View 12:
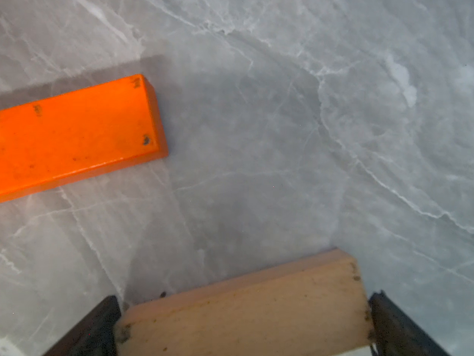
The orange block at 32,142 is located 0.099 meters from the end effector's fingertips.
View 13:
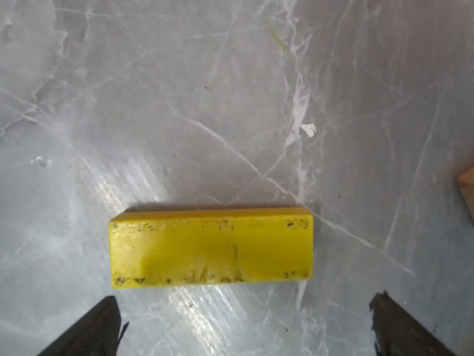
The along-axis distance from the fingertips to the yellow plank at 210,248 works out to 0.023 meters.
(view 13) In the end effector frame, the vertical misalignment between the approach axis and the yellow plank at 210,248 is 0.007 meters up.
